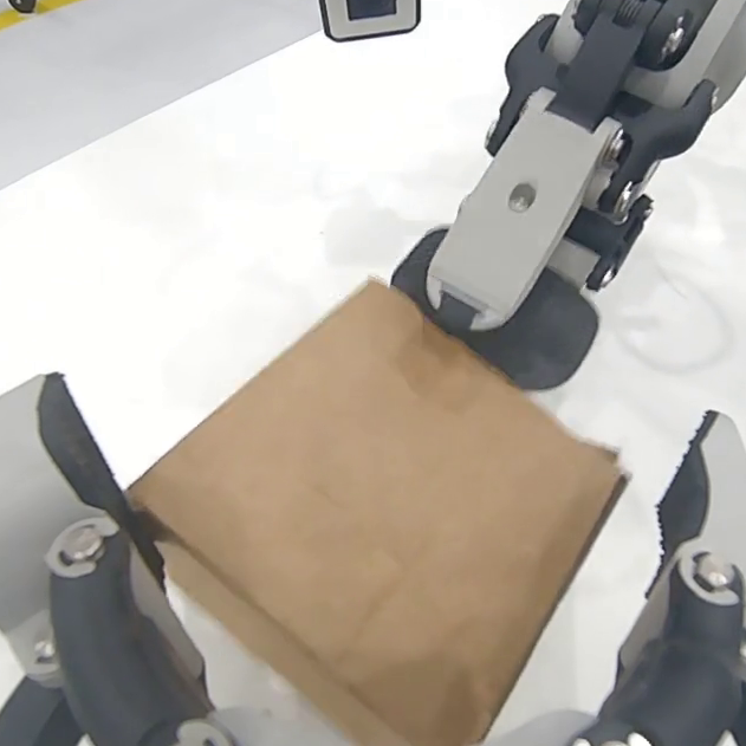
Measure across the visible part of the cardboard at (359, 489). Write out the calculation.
Actual size ≈ 8.0 cm
Endpoints: (244, 387), (535, 643)
Size in the image = sqrt((535 - 244)^2 + (643 - 387)^2) = 388 px
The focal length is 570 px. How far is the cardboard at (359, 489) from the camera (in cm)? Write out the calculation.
Depth = focal length * actual size / size in the image = 570 * 8.0 / 388 = 11.8 cm
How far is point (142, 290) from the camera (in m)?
0.25
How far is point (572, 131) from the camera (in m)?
0.12
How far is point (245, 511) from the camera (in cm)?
10.8
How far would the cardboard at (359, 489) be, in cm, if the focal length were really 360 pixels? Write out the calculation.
Depth = focal length * actual size / size in the image = 360 * 8.0 / 388 = 7.4 cm
